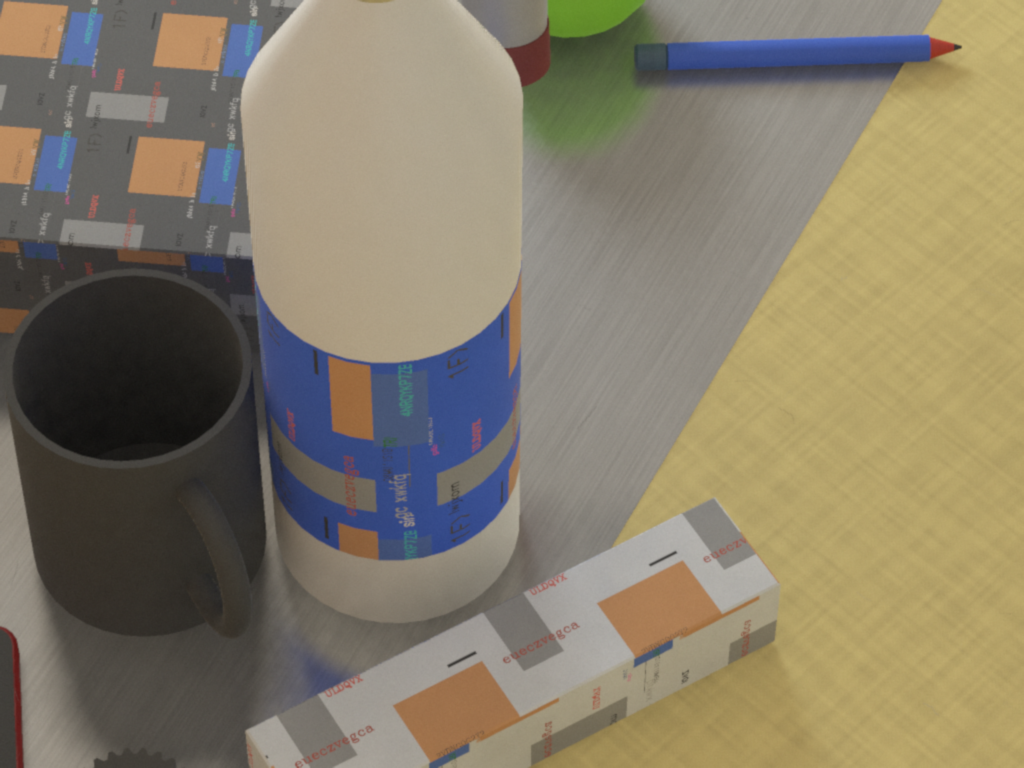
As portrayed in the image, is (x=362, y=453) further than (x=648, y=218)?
No

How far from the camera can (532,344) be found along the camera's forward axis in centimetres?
143.7

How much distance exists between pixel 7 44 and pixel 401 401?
278mm

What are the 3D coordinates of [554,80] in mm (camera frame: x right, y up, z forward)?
(17, 119, 1513)

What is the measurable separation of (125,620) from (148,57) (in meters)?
0.224

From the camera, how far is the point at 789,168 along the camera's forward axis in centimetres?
148.7

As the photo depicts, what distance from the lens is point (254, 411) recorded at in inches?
51.92

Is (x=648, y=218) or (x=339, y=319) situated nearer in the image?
(x=339, y=319)

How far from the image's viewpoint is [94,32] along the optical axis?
1450mm

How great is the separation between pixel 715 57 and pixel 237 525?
302 millimetres

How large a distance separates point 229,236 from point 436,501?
0.147m

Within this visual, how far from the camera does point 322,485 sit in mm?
1307

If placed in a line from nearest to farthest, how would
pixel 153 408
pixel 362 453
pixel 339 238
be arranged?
1. pixel 339 238
2. pixel 362 453
3. pixel 153 408

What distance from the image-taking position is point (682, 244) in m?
1.465

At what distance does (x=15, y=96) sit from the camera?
1.432m

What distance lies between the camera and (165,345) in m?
1.355

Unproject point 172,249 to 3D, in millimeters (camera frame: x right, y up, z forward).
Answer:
(-122, 48, 1389)

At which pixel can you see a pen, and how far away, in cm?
(789, 52), 151.0 cm
